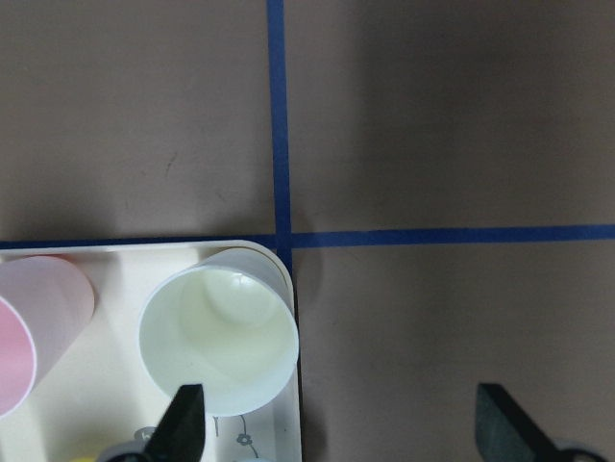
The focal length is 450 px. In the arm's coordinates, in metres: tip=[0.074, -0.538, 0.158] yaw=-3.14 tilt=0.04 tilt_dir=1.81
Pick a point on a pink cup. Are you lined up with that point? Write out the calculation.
Pink cup: pixel (45, 293)
Where the gripper would land: (328, 288)
Gap right in the picture: about -0.153 m
Gap up in the picture: about 0.016 m
Picture right, in the arm's axes = (cos(yaw), sin(yaw)) = (cos(-3.14), sin(-3.14)) = (-1.000, -0.002)
Picture up, in the arm's axes = (-sin(yaw), cos(yaw)) = (0.002, -1.000)
Move = gap right * picture right + gap up * picture up = -0.153 * (-1.000, -0.002) + 0.016 * (0.002, -1.000) = (0.153, -0.016) m
Target = tip + move = (0.074, -0.538) + (0.153, -0.016) = (0.227, -0.554) m
Length of the move = sqrt(0.153^2 + (-0.016)^2) = 0.154 m
Lined up (within 0.02 m)? 0.154 >= 0.02, so no
